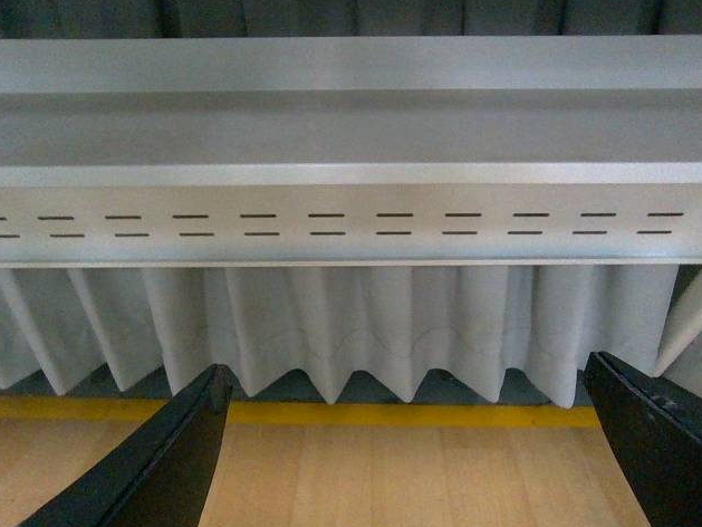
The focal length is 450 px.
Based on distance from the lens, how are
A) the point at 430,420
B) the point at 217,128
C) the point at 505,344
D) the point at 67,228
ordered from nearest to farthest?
the point at 217,128, the point at 67,228, the point at 505,344, the point at 430,420

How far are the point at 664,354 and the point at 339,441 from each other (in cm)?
53.7

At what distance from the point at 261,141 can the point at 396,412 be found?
0.62m

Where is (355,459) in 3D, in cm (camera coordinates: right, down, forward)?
(0.8, 33.9, 76.3)

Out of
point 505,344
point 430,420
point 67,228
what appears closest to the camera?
point 67,228

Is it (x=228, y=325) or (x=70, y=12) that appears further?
(x=228, y=325)

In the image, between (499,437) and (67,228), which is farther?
(499,437)

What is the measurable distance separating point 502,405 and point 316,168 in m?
0.63

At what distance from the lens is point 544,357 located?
703mm

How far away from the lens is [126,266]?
638 mm

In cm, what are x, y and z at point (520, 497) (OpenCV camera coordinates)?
(26.7, 36.9, 69.0)

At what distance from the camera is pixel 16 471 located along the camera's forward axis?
0.76m

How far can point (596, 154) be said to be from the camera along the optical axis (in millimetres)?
429

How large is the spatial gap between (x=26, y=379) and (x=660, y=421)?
110.0 centimetres

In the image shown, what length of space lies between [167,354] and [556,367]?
0.62m

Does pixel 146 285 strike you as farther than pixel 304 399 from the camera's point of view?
No

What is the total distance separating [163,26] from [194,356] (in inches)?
19.28

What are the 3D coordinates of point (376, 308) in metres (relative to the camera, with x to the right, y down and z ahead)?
(0.040, 0.071, 0.699)

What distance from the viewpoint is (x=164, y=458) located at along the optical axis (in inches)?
2.81

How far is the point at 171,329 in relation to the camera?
2.267 ft

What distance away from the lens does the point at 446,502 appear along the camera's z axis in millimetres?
683

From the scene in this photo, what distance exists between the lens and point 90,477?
0.215 ft

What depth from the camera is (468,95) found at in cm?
45.5
